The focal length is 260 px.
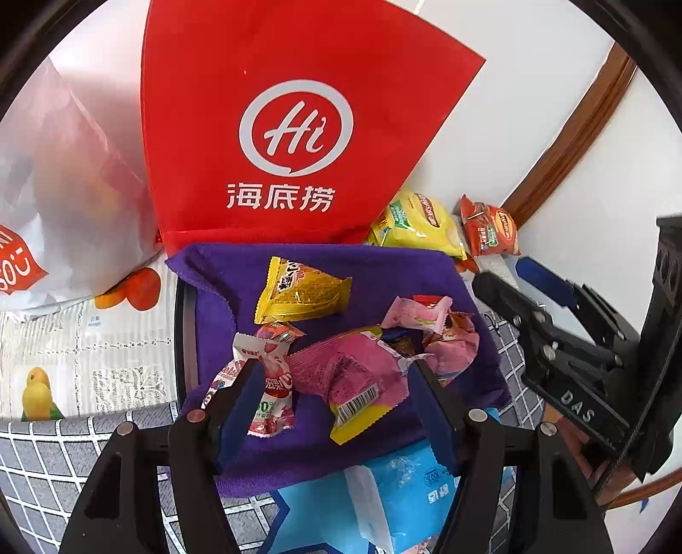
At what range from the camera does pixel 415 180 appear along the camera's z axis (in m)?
0.421

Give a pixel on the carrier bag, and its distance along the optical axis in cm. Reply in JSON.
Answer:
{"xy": [273, 127], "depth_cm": 16.0}

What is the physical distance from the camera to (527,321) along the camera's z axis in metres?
0.108

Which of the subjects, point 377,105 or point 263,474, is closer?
point 263,474

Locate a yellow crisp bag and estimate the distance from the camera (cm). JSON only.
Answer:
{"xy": [418, 225], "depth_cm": 35.0}

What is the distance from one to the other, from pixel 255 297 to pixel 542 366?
23.8 centimetres

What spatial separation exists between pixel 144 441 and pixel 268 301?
0.578 ft

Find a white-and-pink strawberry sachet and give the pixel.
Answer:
[268,383]

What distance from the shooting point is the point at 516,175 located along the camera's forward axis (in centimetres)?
47.9

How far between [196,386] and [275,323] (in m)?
0.090

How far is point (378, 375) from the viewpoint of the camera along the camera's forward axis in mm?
171

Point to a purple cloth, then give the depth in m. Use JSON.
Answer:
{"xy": [383, 272], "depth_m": 0.319}

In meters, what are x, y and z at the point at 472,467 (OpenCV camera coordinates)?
(0.036, 0.050, 0.050)

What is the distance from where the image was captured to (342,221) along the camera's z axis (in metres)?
0.263

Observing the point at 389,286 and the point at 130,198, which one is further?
the point at 389,286

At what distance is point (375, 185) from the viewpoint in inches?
9.24

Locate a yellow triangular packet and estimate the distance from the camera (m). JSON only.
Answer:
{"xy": [302, 292], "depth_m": 0.221}

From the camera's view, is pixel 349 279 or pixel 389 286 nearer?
pixel 349 279

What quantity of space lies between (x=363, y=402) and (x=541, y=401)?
36.7 centimetres

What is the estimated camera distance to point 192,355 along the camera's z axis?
188 mm

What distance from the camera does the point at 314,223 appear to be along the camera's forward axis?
0.834 ft

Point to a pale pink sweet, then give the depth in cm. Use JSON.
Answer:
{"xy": [416, 315], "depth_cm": 25.8}

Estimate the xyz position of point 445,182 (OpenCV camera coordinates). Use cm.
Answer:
(19.5, -17.9, 44.4)
